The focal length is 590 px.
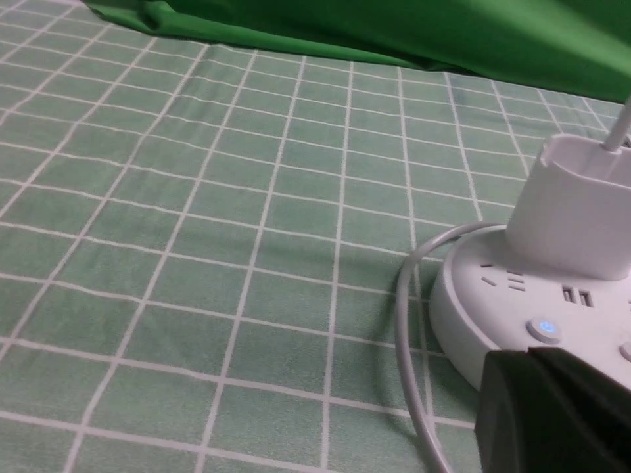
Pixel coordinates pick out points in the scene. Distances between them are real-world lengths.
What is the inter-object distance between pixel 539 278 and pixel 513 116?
308 millimetres

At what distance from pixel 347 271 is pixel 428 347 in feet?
0.222

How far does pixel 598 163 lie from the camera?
324 mm

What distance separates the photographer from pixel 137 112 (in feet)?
1.542

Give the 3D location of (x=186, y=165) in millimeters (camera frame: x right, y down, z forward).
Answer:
(-92, -51, 419)

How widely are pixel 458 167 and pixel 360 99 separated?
0.130 m

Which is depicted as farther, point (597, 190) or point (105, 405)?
point (597, 190)

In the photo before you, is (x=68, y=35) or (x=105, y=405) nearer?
(x=105, y=405)

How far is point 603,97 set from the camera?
0.657 m

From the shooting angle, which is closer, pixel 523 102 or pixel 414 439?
pixel 414 439

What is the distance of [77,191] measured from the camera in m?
0.374

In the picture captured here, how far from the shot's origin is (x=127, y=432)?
0.241 metres

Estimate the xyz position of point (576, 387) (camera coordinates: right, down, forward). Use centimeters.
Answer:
(4.3, 2.5, 9.8)

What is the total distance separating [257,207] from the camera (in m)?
0.391

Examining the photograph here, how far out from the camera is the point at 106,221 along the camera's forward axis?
0.353m

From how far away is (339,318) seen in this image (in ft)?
1.038

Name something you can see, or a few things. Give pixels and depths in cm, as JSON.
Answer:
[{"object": "lit button", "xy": [544, 328], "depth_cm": 28.3}]

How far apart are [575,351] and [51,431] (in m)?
0.230
